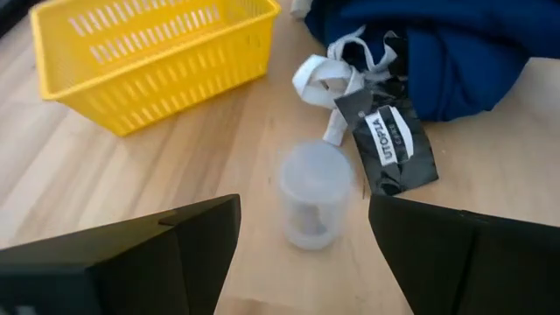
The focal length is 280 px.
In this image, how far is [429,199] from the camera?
0.169 m

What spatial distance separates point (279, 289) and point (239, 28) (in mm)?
158

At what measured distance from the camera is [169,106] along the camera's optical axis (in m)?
0.205

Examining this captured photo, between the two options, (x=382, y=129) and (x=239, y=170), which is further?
(x=239, y=170)

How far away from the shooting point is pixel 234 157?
0.193 m

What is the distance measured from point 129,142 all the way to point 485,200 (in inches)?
9.37

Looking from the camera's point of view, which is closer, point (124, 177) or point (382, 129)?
point (382, 129)

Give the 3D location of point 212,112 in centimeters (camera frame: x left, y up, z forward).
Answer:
(5.4, 3.6, 21.6)

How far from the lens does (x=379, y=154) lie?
0.167 m

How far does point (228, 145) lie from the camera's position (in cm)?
19.9

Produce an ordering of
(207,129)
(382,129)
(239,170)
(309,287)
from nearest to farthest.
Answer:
(309,287) < (382,129) < (239,170) < (207,129)

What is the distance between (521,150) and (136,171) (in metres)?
0.255

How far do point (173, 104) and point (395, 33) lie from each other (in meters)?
0.163

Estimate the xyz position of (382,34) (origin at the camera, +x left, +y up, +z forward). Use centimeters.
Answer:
(-7.0, 8.7, 19.6)

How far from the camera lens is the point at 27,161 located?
0.203 meters

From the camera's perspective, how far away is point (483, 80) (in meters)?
0.163

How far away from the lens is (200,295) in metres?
0.075

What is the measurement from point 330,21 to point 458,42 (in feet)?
0.303

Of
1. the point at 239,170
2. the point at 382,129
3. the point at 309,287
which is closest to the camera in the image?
the point at 309,287

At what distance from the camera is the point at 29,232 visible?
0.570 feet

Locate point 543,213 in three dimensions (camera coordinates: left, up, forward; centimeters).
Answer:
(-14.9, -3.1, 16.0)

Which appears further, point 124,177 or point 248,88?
point 248,88

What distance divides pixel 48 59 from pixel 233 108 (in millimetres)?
120
